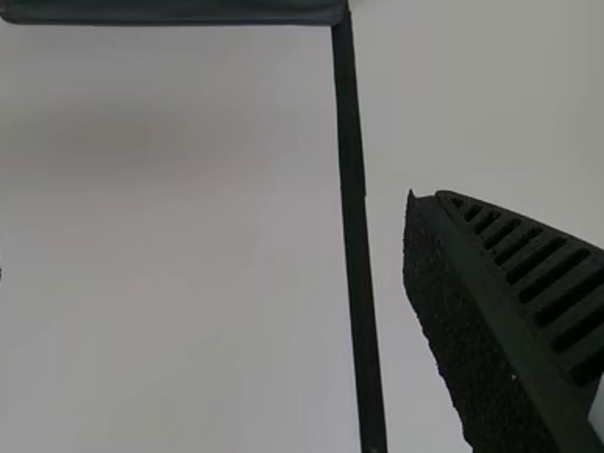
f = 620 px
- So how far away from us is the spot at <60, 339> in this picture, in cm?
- 41.0 centimeters
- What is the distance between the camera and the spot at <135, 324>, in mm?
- 421 millimeters
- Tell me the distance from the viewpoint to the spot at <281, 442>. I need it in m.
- 0.409 meters
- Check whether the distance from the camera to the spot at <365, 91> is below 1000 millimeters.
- yes
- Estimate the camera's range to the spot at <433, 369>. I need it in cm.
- 43.9 centimeters
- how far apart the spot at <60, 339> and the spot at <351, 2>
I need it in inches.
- 14.6 inches
